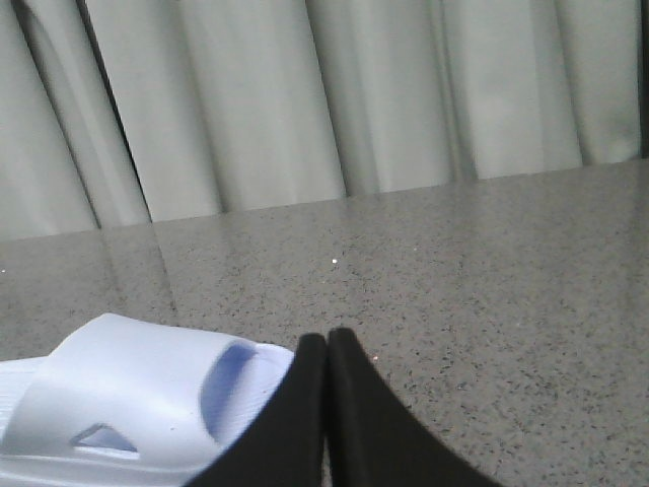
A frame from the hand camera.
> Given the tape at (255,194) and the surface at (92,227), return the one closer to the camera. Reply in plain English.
I can't tell, because I don't see any tape.
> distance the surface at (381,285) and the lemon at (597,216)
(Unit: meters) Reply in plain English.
I don't see any lemon in this image.
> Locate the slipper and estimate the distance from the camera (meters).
(133,396), 0.228 m
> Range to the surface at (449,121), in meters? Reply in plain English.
Seen from the camera, the surface at (449,121) lies at a depth of 0.616 m.
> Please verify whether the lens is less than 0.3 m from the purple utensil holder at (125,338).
This image doesn't seem to have a purple utensil holder in it.
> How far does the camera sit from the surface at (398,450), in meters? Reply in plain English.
The surface at (398,450) sits 0.068 m from the camera.
